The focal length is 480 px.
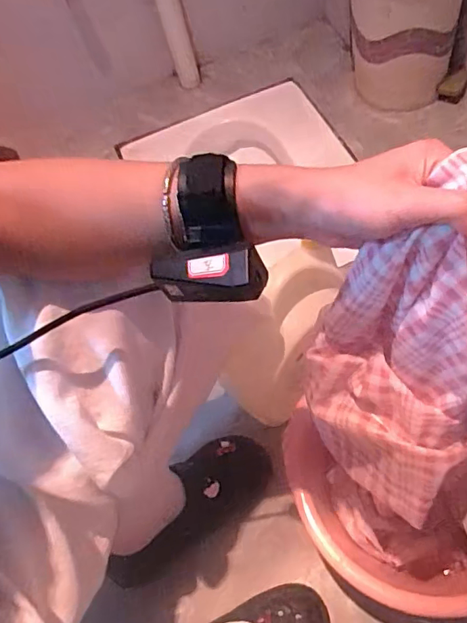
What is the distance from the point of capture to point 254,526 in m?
0.713

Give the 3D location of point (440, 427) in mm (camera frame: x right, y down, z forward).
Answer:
(170, 96, 357)

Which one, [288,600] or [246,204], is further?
[288,600]

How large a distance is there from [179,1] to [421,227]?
1.075m

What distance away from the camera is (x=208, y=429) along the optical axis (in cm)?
83.5

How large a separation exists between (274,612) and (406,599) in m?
0.179

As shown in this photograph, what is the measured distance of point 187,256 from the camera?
0.322 m

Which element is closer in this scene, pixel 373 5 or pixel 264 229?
pixel 264 229

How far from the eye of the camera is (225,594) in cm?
67.2

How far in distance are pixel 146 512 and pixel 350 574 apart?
25.1 cm

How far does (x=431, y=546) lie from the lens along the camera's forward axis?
0.577 m

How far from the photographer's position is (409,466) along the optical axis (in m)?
0.381

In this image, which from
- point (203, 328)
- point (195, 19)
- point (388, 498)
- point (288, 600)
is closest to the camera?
point (388, 498)

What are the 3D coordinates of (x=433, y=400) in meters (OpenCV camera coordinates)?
(0.164, 0.074, 0.361)

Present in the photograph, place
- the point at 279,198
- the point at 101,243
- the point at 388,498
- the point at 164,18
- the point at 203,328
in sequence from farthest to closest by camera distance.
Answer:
the point at 164,18
the point at 203,328
the point at 388,498
the point at 101,243
the point at 279,198

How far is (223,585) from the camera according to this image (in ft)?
2.224

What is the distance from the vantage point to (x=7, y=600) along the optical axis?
1.333 ft

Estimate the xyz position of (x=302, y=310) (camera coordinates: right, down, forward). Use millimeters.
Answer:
(106, 4, 680)

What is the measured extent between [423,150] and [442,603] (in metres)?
0.482

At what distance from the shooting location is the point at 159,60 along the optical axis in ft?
4.207

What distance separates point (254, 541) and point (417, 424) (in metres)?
0.449

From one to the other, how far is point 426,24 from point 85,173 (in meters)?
0.853
